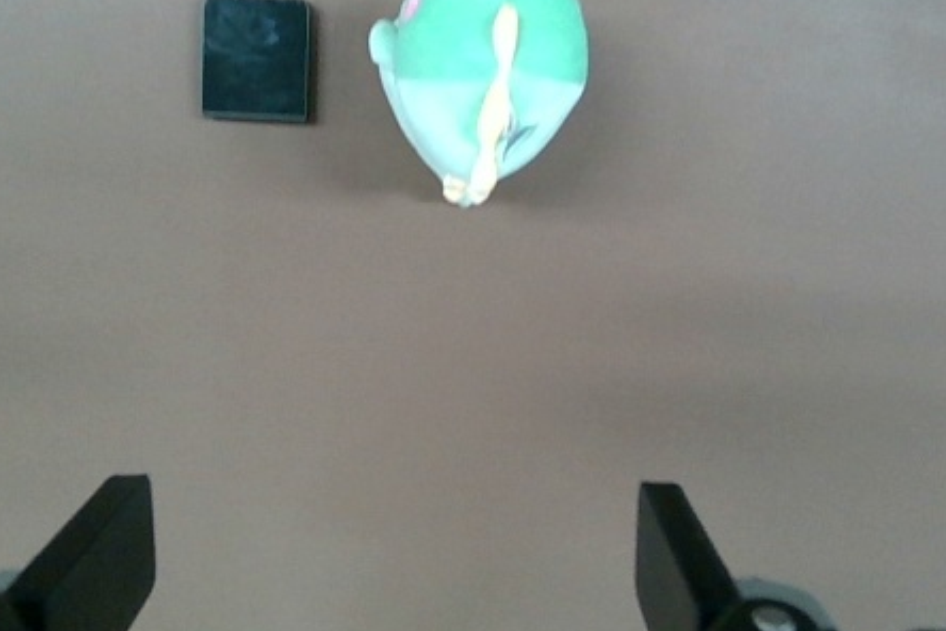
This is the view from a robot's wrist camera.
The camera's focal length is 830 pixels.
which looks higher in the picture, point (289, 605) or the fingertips The fingertips.
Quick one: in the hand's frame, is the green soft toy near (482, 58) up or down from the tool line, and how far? Up by 4 in.
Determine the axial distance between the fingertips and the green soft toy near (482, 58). Approximately 10 in.
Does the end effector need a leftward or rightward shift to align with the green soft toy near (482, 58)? Right.
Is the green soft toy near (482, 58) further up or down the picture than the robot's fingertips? Up.
